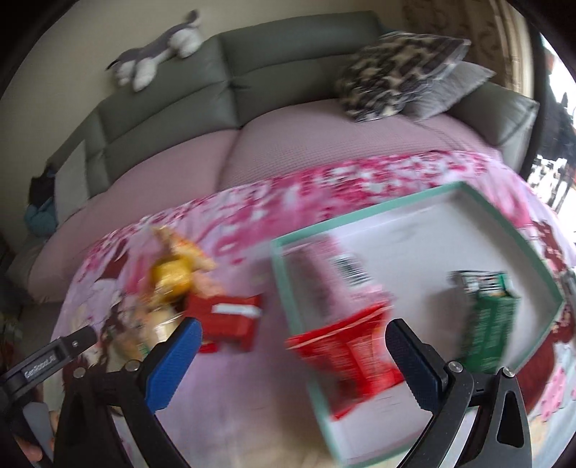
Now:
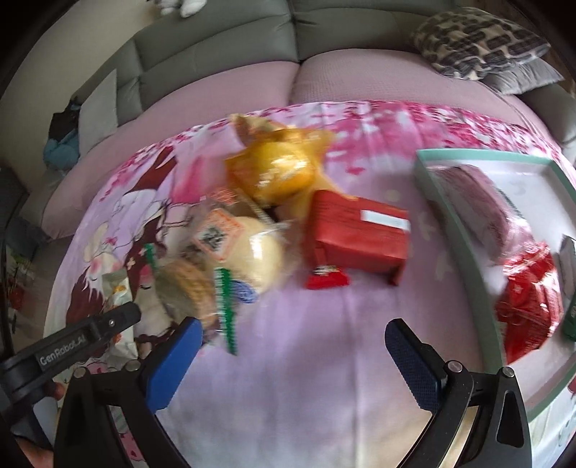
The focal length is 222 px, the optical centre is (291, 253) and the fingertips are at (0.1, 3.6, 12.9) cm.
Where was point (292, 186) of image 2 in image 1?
[176, 292]
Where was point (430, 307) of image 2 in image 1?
[275, 366]
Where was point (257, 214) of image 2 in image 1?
[165, 308]
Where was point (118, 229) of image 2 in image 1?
[94, 310]
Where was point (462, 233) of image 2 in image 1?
[289, 311]
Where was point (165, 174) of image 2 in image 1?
[121, 266]
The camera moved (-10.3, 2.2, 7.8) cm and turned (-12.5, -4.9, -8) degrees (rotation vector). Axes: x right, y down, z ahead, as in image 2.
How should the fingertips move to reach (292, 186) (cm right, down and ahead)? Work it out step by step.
Match in image 1: (176, 292)
Lens distortion: too large to triangulate
Estimated depth ≈ 13.8 cm
Right of the camera = (x − centre x) × depth / focal length = (292 − 291) × 13.8 / 222 = 0.1 cm
Down from the camera = (y − centre y) × depth / focal length = (186 − 253) × 13.8 / 222 = -4.2 cm
From the fingertips = (right, down, depth) − fingertips = (0.1, -4.2, 13.8) − (0.1, 3.6, 12.9) = (0.0, -7.8, 0.9) cm
Between the fingers? no
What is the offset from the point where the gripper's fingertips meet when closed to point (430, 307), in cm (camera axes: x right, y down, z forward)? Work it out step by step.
Match in image 1: (275, 366)
Lens distortion: too large to triangulate
Estimated depth ≈ 12.5 cm
Right of the camera ≈ 9.3 cm
Down from the camera ≈ 3.7 cm
From the fingertips = (right, down, depth) − fingertips = (9.3, 3.7, 12.5) − (0.1, 3.6, 12.9) = (9.2, 0.1, -0.4) cm
Between the fingers? no
